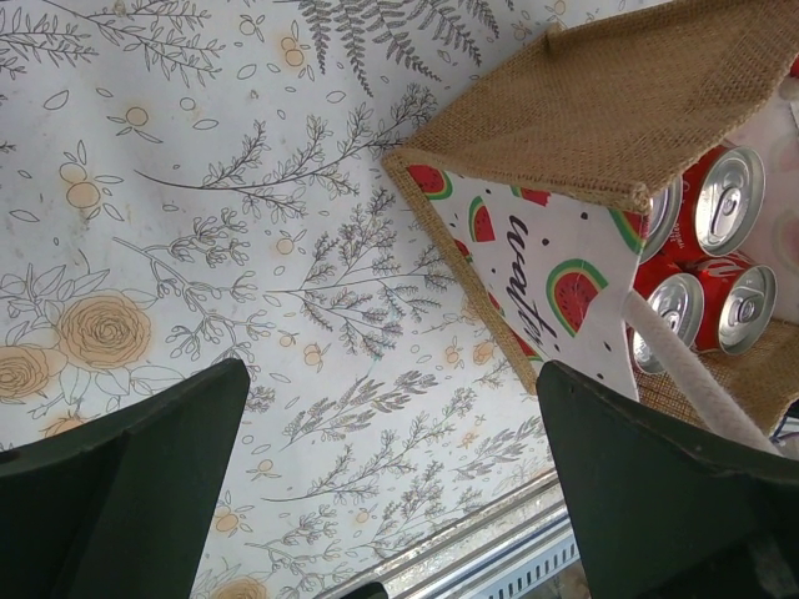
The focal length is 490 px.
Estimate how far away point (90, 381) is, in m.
0.236
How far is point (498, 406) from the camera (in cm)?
37.2
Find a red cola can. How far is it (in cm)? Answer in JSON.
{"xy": [725, 184], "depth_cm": 23.1}
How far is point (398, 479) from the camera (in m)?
0.347
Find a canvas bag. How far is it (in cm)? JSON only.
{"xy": [597, 115], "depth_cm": 22.3}
